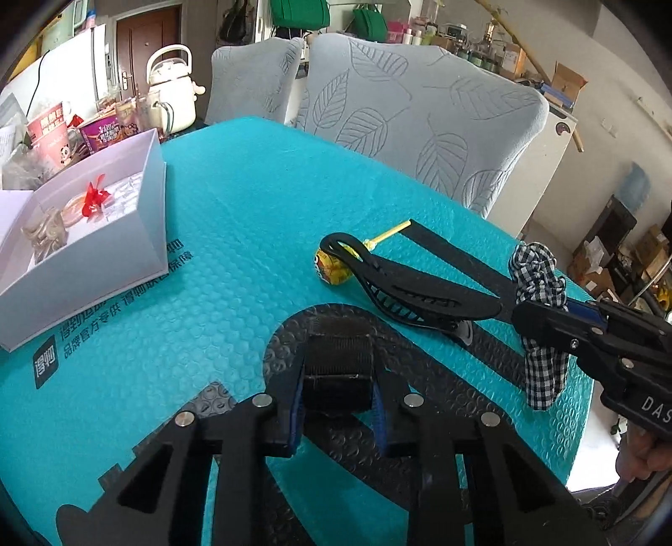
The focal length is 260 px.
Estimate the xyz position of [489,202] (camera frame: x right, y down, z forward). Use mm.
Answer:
(224, -119, 313)

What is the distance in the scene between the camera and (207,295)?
0.478 ft

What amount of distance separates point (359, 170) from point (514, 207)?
1.249 m

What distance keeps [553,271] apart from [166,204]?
29.9 centimetres

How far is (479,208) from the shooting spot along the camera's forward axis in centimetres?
32.5

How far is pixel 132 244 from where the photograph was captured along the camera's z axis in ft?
0.403

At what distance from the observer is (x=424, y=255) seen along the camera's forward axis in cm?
18.7

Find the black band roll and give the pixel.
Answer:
(338,370)

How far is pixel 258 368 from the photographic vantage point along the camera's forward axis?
12.2cm

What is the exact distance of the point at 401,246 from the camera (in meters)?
0.192

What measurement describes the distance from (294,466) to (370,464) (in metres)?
0.035

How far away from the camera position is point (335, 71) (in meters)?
0.343

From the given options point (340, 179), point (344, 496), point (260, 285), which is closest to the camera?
point (344, 496)

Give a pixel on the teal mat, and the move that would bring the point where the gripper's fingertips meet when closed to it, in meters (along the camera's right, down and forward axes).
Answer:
(252, 235), offset (-0.061, -0.071, 0.052)

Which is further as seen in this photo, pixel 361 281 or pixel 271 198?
pixel 271 198

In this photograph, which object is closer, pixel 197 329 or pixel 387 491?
pixel 387 491

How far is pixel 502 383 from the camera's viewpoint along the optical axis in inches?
4.95

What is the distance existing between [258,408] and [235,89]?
0.821 meters

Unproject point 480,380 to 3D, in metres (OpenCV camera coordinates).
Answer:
(0.086, 0.057, 0.127)
